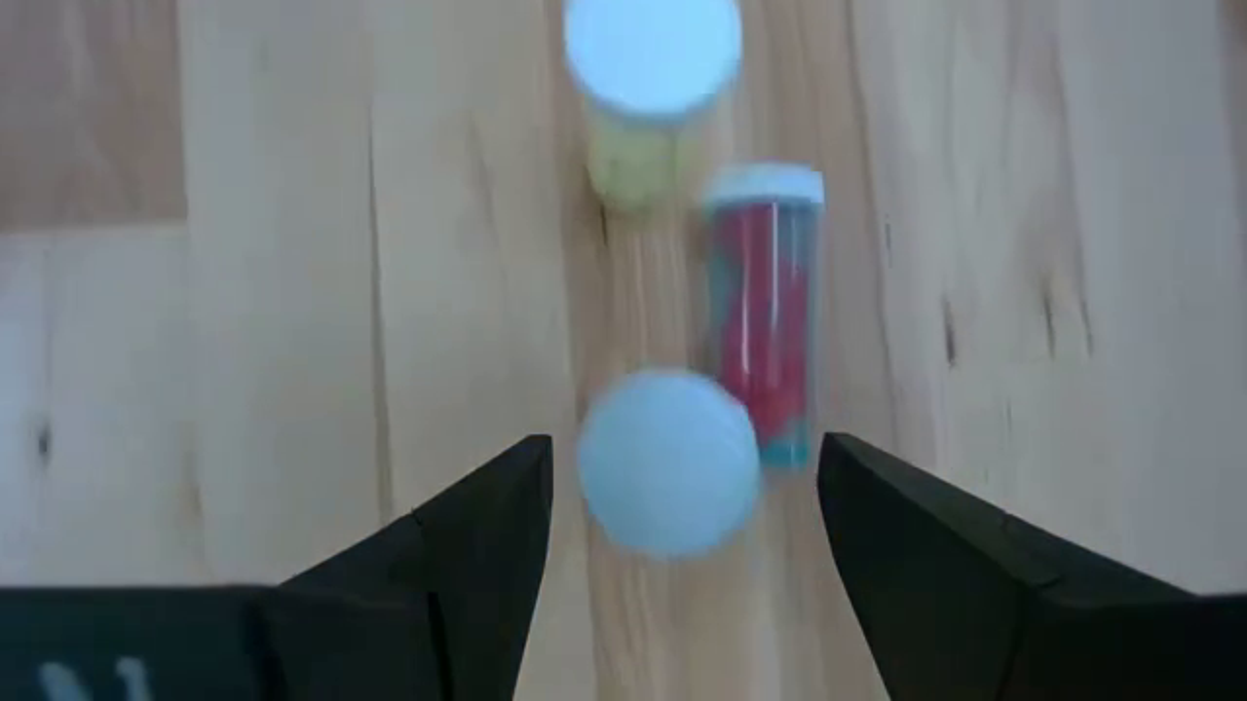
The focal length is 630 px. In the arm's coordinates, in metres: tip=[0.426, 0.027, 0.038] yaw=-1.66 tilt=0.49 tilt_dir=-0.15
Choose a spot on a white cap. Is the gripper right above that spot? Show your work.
White cap: pixel (667, 464)
Where the gripper would land: (691, 460)
Gap right in the image ≈ -0.006 m
Gap up in the image ≈ 0.000 m
Image right, in the arm's axes = (cos(yaw), sin(yaw)) = (cos(-1.66), sin(-1.66)) = (-0.089, -0.996)
Image up, in the arm's axes = (-sin(yaw), cos(yaw)) = (0.996, -0.089)
Move = gap right × image right + gap up × image up = -0.006 × (-0.089, -0.996) + 0.000 × (0.996, -0.089) = (0.001, 0.006) m
Goal = tip + move = (0.426, 0.027) + (0.001, 0.006) = (0.427, 0.033) m
Length of the move = √(0.001² + 0.006²) = 0.006 m
Lined up (within 0.02 m)? 0.006 < 0.02, so yes
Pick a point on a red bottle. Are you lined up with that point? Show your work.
Red bottle: pixel (764, 314)
Where the gripper would land: (691, 460)
Gap right in the image ≈ 0.018 m
Gap up in the image ≈ 0.031 m
Image right, in the arm's axes = (cos(yaw), sin(yaw)) = (cos(-1.66), sin(-1.66)) = (-0.089, -0.996)
Image up, in the arm's axes = (-sin(yaw), cos(yaw)) = (0.996, -0.089)
Move = gap right × image right + gap up × image up = 0.018 × (-0.089, -0.996) + 0.031 × (0.996, -0.089) = (0.029, -0.021) m
Goal = tip + move = (0.426, 0.027) + (0.029, -0.021) = (0.455, 0.006) m
Length of the move = √(0.029² + (-0.021)²) = 0.036 m
Lined up (within 0.02 m)? 0.036 ≥ 0.02, so no
